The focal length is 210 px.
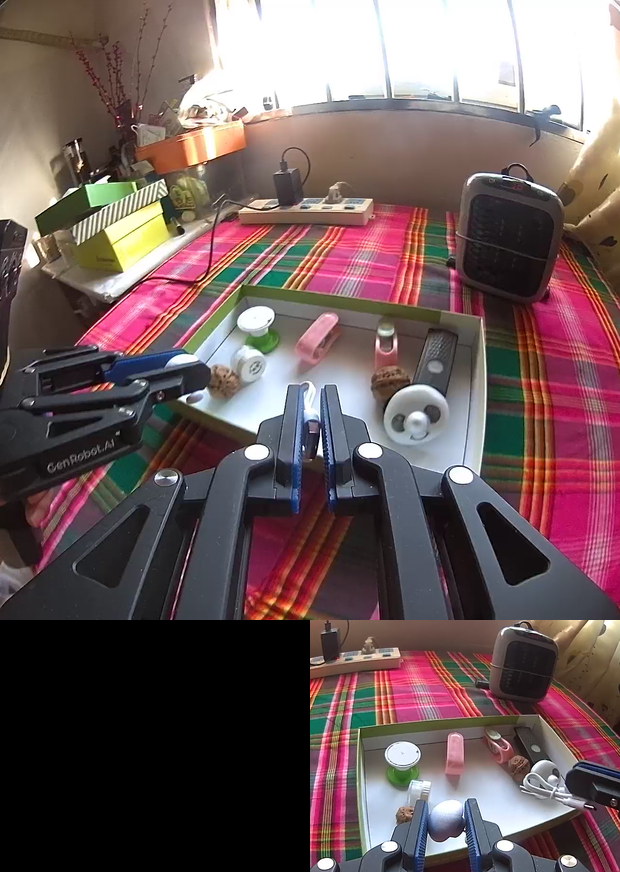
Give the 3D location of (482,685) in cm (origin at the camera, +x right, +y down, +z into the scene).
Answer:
(3.5, -11.7, 39.8)

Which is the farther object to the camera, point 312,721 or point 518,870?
point 312,721

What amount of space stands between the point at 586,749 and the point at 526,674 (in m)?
0.163

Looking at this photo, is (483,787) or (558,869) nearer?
(558,869)

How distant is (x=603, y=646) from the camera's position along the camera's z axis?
0.606 metres

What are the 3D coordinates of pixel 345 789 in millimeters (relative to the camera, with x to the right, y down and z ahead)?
(-120, 44, 185)

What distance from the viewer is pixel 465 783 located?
22.1cm

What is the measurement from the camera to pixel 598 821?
0.703ft

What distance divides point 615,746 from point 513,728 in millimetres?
252

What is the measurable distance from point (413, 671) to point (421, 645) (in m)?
0.200

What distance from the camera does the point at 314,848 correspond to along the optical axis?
134mm

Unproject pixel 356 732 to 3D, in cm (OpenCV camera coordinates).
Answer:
(-13.9, -1.8, 24.6)

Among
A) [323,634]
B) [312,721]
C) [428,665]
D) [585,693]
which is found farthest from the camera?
[585,693]

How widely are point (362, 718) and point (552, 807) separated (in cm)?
26.9

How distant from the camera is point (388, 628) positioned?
1.634ft

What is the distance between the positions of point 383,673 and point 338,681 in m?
0.093

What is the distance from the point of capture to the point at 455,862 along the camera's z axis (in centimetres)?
15.9

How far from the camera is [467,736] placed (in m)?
0.266

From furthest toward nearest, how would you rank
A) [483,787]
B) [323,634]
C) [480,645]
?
[480,645], [323,634], [483,787]

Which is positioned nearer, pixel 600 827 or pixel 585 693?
pixel 600 827

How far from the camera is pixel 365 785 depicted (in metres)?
0.191

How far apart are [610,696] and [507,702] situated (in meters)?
0.716

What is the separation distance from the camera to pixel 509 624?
57.7 cm
